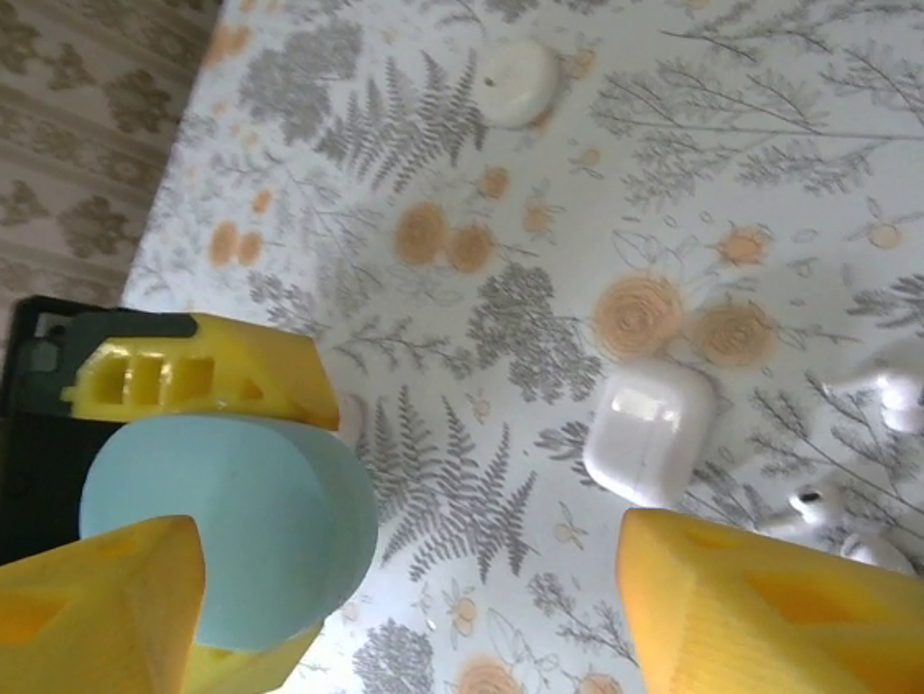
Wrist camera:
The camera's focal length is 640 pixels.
How far are the pincers' tips from the earbuds? No need to be exact.
0.20m away.
Along the line the hand is pointing, how far ahead of the fingertips does the white case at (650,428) lie? No need to be exact.
Around 0.14m forward.
Is the gripper to the left of the white case in the image?
Yep.
